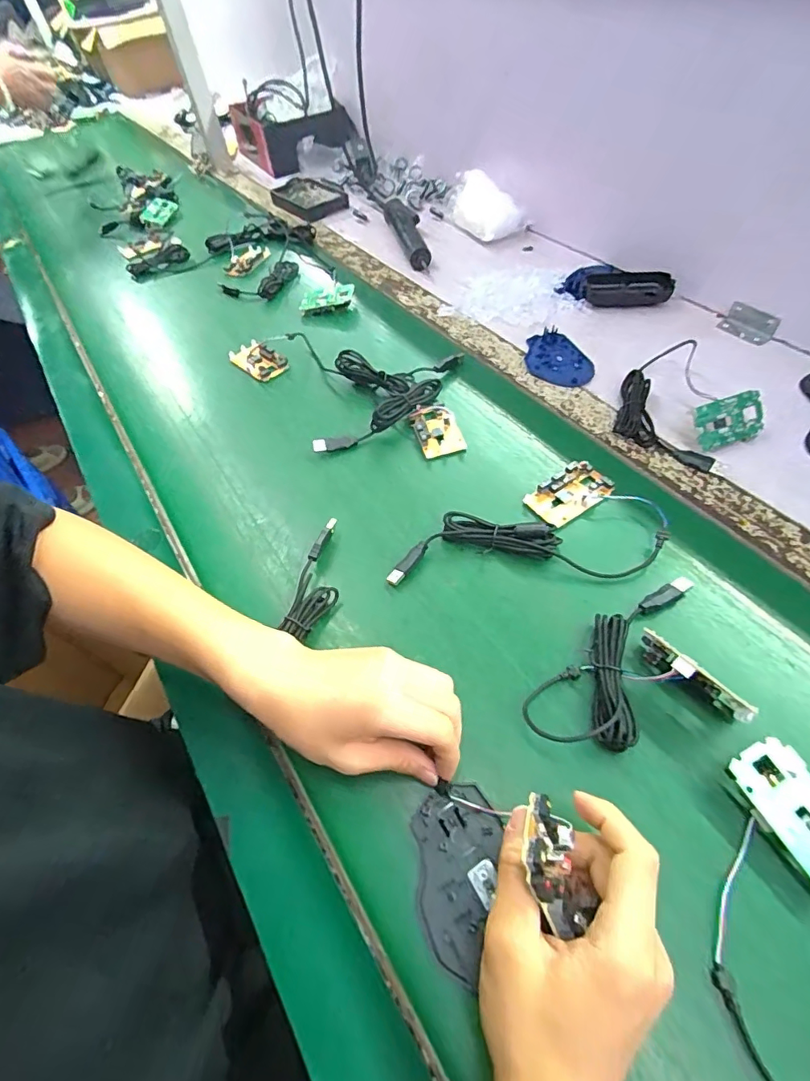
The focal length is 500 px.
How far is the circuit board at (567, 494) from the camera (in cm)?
47.3
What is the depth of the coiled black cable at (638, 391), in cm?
53.1
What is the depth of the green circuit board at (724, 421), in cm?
49.4
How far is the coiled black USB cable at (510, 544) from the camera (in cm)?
43.6
